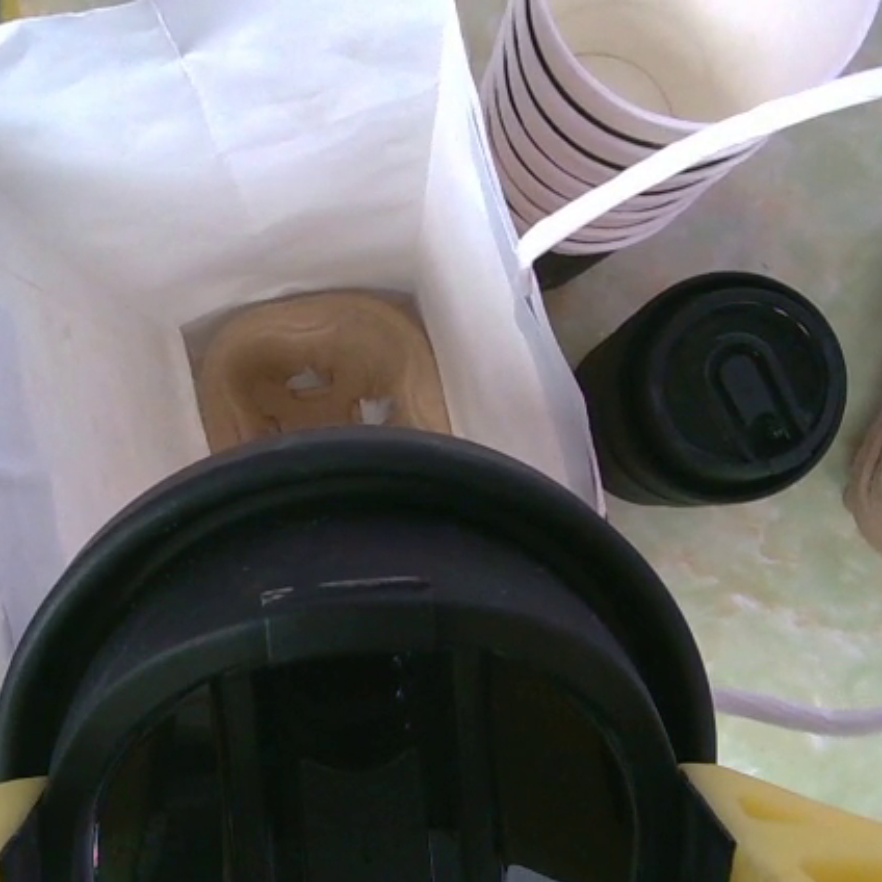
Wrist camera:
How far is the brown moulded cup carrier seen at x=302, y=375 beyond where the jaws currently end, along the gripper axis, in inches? 12.3 in more.
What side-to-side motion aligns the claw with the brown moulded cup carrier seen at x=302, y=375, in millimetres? About 24 mm left.
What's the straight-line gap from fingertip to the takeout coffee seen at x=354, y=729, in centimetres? Approximately 1.8 cm.
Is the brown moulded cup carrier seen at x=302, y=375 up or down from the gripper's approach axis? You'd move down.
